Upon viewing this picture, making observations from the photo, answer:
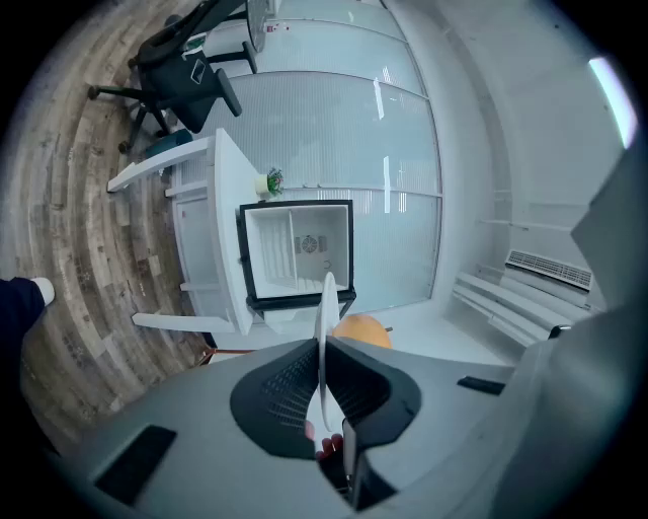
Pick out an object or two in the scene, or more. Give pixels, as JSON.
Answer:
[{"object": "food", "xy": [361, 331]}, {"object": "plate", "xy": [325, 334]}]

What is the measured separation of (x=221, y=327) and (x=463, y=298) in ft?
6.768

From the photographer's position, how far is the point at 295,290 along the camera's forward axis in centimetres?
67.1

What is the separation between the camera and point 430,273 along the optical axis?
53.11 inches

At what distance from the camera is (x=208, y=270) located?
0.952m

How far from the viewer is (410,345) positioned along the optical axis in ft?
3.820

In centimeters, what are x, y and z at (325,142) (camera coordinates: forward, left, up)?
(96.3, -1.0, 86.3)

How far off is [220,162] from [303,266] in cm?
60.7

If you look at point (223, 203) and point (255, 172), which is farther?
point (255, 172)

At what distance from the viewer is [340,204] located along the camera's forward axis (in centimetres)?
59.2

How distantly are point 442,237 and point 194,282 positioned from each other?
219.7 cm

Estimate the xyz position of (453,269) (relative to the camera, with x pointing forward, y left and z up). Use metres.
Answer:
(1.352, -1.379, -0.103)

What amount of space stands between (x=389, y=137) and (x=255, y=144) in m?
1.054

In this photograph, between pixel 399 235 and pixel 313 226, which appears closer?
pixel 313 226

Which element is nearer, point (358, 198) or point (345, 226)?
point (345, 226)

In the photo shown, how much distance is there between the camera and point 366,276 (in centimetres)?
123.7

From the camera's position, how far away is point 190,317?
55.6cm

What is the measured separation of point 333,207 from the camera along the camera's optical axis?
591mm
